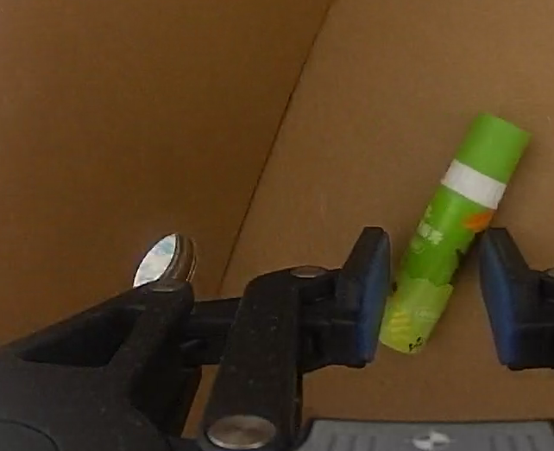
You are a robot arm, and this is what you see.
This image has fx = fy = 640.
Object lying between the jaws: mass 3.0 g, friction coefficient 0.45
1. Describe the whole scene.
A black gripper with dark blue pads reaches into what looks like a brown cardboard box. A green tube with a white band lies between its jaws. To the left there is a small round object with a pale, shiny face, partly hidden by the gripper.
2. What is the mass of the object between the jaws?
Its mass is given as 3.0 g.
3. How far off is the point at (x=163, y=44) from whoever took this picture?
I'd say 0.145 metres.
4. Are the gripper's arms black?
Yes, they are black.
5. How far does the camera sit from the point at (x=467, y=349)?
About 0.160 metres from the camera.
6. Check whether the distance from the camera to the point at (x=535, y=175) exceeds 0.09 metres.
Yes.
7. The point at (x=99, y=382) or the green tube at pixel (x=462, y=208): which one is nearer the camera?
The point at (x=99, y=382) is nearer.
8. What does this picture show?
It shows a robot gripper with its open jaws on either side of an object lying on a brown cardboard-like surface.
